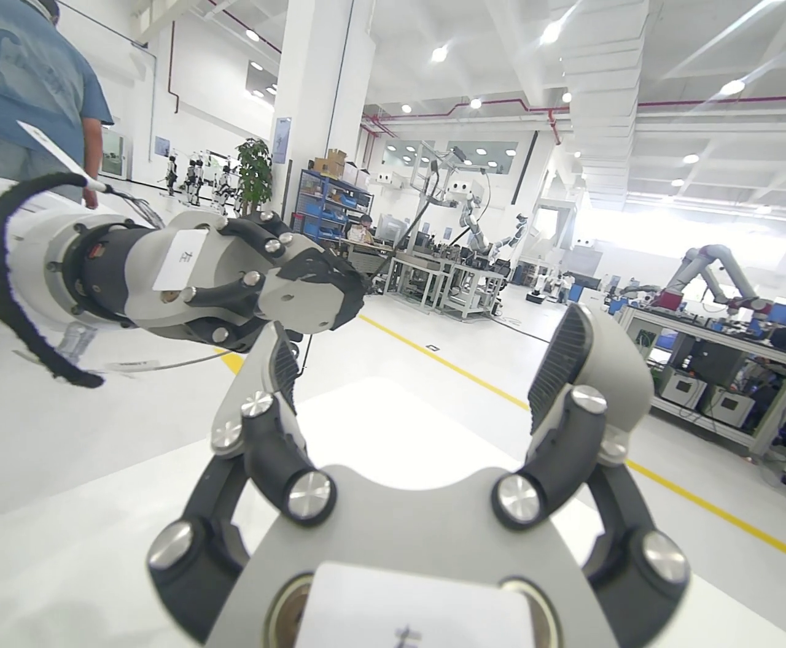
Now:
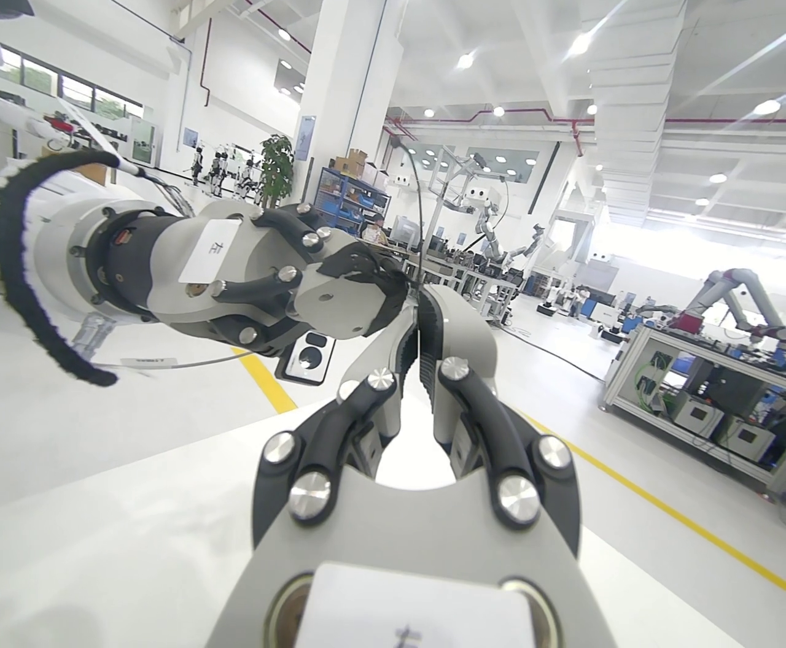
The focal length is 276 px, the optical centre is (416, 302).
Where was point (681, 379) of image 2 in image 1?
[666, 355]
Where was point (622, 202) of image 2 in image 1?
[602, 187]
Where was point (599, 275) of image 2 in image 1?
[584, 261]
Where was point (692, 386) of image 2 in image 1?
[677, 361]
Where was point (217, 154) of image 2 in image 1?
[192, 162]
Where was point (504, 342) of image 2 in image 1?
[496, 332]
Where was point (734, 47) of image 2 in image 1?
[698, 29]
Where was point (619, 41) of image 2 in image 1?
[588, 28]
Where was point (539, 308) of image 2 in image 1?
[528, 296]
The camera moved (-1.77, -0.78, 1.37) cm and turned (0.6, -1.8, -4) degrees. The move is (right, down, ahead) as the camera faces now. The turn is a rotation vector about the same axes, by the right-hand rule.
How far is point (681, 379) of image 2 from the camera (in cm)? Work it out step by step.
In image 1: (666, 355)
Lens distortion: small
With the camera's turn undone = (666, 355) rotated by (-0.6, 1.8, 4) degrees = (678, 378)
Disparity in x = 678 - 681 = -3 px, too small to triangulate
Depth by eye ~ 234.6 cm
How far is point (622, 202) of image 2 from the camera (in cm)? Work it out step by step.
In image 1: (602, 187)
Lens distortion: small
With the camera's turn undone = (602, 187) rotated by (-0.6, 1.8, 4) degrees = (622, 202)
Disparity in x = 622 - 622 = 0 px, too small to triangulate
Depth by eye ~ 560.6 cm
